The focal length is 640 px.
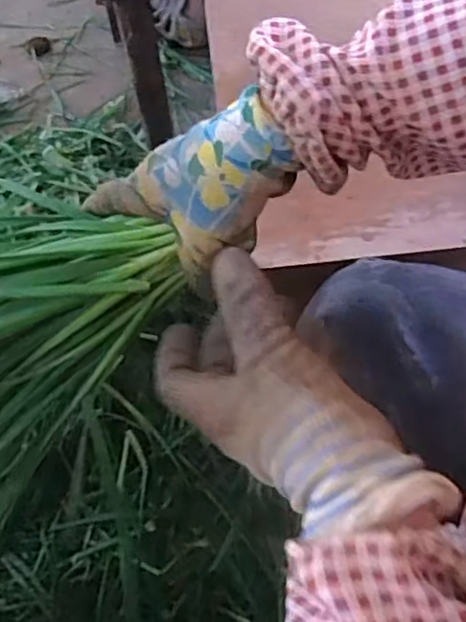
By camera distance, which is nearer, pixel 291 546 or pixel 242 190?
pixel 291 546

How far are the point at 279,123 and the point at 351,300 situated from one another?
0.572ft

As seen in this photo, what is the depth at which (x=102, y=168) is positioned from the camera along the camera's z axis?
2.900 feet

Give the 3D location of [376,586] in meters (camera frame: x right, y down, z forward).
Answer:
(0.051, 0.096, 0.248)

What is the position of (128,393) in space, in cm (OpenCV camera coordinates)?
(-12.1, 9.2, 76.6)

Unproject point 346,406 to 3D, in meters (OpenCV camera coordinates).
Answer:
(0.049, 0.040, 0.288)

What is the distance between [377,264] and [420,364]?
79mm

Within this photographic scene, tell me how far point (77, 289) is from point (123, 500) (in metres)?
0.439

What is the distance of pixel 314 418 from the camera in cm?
28.2

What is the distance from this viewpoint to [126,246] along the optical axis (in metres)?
0.358

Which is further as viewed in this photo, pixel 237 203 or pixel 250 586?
pixel 250 586

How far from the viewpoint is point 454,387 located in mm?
420

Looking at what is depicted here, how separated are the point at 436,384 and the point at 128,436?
16.75 inches

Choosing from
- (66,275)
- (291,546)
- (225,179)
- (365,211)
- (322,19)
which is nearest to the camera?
(291,546)

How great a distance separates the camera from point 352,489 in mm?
270

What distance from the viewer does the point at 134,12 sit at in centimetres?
79.1

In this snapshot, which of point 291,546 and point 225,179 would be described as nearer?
point 291,546

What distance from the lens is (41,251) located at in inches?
14.11

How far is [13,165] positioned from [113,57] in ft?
1.635

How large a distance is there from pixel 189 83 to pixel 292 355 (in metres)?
1.005

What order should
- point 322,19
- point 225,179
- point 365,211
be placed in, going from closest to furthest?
point 225,179 → point 365,211 → point 322,19

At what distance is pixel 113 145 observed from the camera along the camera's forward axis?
1.036 m

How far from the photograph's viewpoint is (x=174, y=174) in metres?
0.336
